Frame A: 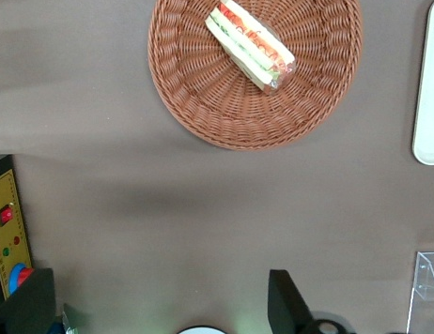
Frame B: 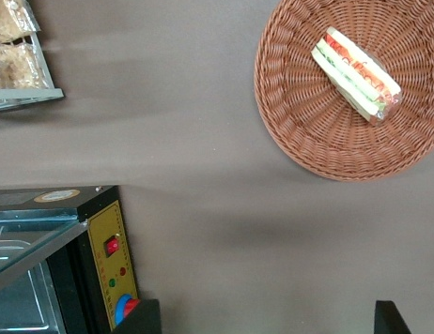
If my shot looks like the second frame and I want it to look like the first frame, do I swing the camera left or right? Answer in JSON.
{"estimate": "right"}

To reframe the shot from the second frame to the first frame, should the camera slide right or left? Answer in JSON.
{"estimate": "right"}

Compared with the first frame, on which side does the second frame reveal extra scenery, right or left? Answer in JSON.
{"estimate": "left"}

